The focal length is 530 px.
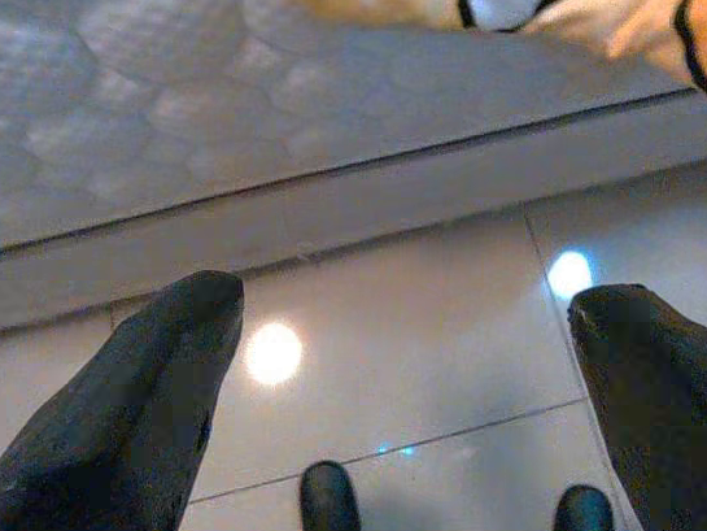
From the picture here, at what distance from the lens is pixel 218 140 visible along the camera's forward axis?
0.311 metres

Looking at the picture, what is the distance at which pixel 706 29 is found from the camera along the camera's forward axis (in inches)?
8.66

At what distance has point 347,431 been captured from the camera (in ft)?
2.171

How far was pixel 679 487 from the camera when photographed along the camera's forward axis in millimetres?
70

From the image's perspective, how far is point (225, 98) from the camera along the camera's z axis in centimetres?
27.4

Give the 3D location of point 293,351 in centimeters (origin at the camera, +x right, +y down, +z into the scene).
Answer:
(-7.7, 11.1, 68.3)

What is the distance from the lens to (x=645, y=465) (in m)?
0.078

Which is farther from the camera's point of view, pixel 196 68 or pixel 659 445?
pixel 196 68

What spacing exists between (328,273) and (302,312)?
62 millimetres

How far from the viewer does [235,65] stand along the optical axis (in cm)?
25.2

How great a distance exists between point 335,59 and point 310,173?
0.135 m

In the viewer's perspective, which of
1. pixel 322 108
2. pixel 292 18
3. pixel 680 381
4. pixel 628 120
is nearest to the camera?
pixel 680 381

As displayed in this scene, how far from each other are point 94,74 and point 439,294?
529 mm

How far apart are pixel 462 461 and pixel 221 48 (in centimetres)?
57.3

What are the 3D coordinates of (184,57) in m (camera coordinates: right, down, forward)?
(-0.077, -0.094, 0.239)

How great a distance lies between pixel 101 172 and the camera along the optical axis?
311mm

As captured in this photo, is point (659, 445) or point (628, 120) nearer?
point (659, 445)

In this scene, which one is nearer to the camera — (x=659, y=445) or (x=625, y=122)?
(x=659, y=445)

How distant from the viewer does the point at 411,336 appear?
2.249ft

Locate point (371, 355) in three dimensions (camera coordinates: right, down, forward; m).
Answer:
(0.024, 0.116, 0.681)

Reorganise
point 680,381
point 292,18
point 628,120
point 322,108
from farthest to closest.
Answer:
point 628,120
point 322,108
point 292,18
point 680,381

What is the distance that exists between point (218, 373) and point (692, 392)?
72 millimetres

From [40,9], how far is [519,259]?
616 millimetres
